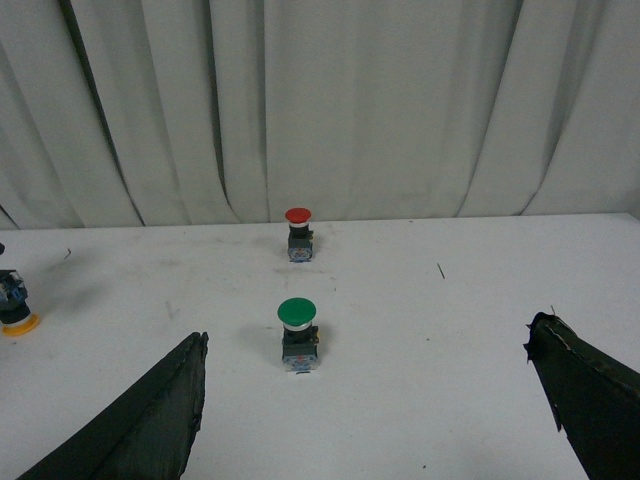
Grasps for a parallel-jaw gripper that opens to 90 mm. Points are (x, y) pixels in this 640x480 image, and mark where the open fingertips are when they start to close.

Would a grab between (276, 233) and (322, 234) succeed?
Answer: Yes

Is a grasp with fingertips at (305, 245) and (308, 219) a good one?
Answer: Yes

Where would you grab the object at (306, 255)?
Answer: [[279, 232], [319, 232]]

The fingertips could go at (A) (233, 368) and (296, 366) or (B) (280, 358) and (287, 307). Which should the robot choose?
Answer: B

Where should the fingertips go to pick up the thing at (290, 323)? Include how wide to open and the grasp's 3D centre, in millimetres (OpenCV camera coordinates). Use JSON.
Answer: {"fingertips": [[269, 331], [326, 331]], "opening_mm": 59, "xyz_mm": [-24, 89, 407]}

